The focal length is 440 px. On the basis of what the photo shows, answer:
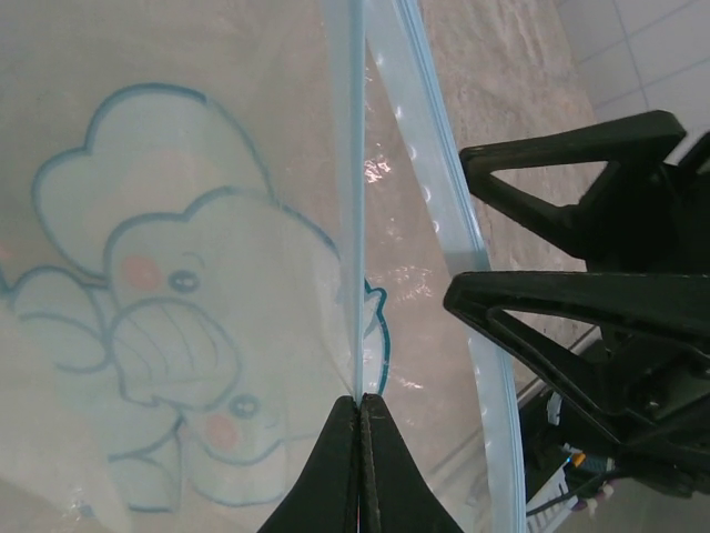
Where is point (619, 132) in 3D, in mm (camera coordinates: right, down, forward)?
(95, -49, 154)

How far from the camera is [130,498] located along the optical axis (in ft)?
0.832

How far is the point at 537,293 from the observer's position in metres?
0.118

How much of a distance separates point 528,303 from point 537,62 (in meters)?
0.458

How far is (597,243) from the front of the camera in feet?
0.614

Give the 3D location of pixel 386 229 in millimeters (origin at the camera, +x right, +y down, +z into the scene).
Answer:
(27, -32, 357)

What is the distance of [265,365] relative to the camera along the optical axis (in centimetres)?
30.3

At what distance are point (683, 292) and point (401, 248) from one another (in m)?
0.258

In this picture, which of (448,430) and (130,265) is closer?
(130,265)

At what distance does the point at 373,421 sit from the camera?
0.079m

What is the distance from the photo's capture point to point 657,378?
0.126 meters

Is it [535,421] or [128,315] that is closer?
[128,315]

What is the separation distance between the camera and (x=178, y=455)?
269 millimetres

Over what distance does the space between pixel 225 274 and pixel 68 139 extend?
122 mm

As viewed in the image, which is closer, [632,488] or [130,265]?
[130,265]

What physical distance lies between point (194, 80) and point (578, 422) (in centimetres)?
41.9

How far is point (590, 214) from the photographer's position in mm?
178
